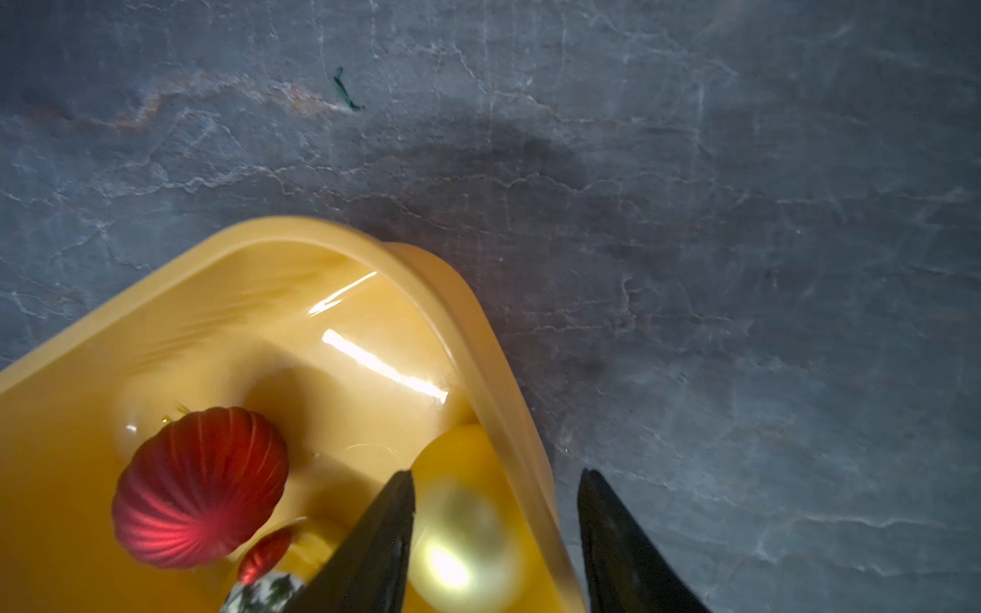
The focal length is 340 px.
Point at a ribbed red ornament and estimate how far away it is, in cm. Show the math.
Pixel: (202, 479)
Edges: (156, 434), (244, 541)
Size in the image = sqrt((244 - 156)^2 + (541 - 434)^2) = 139 px
True size ≈ 5.3 cm
Depth = focal length * true size / size in the image = 340 * 5.3 / 139 = 13.0 cm
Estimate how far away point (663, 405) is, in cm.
14.4
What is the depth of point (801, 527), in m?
0.145
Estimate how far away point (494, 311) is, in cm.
14.9
